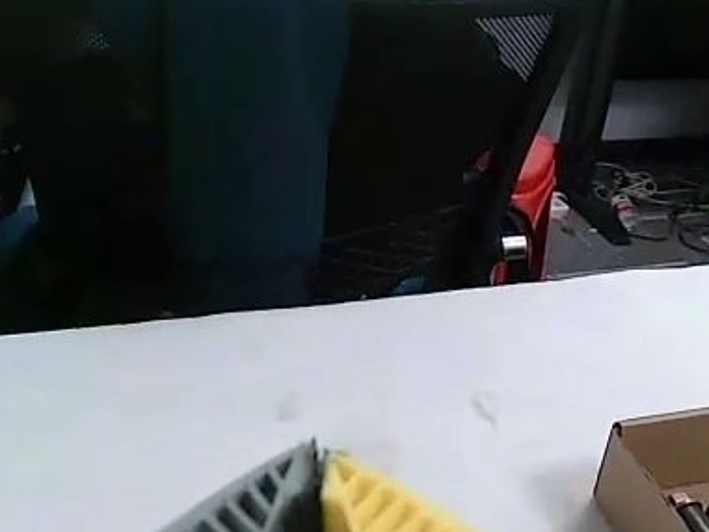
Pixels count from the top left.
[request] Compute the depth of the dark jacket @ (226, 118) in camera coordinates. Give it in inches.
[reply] 21.3 inches.
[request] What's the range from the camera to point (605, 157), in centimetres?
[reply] 232.2 centimetres.
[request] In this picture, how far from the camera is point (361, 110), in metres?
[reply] 0.644 metres.
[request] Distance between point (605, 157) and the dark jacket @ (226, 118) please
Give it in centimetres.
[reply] 195.5 centimetres.
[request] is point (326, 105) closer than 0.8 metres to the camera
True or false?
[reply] True.
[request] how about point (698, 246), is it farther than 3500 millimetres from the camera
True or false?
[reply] False.
